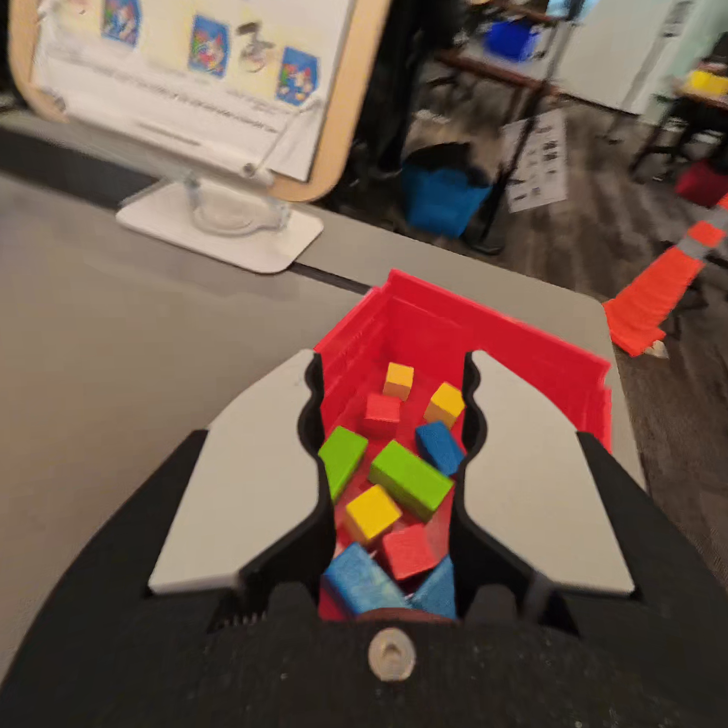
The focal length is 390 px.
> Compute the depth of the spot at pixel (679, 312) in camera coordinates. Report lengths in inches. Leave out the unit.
77.0
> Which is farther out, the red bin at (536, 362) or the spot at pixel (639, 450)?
spot at pixel (639, 450)
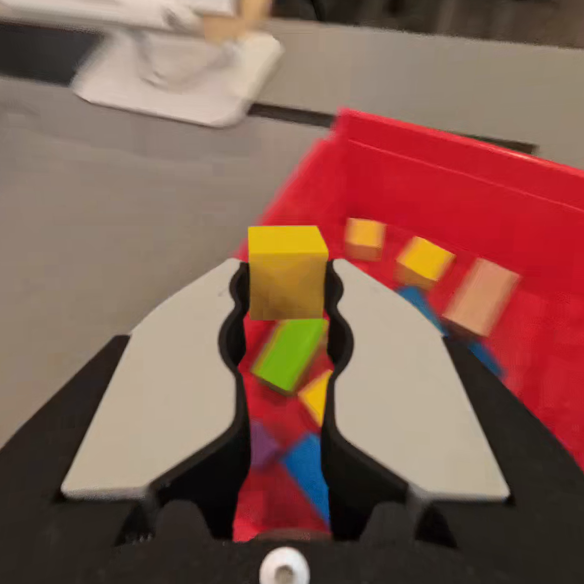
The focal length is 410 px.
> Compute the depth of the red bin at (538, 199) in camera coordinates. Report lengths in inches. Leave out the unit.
11.2
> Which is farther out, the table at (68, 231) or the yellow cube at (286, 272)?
table
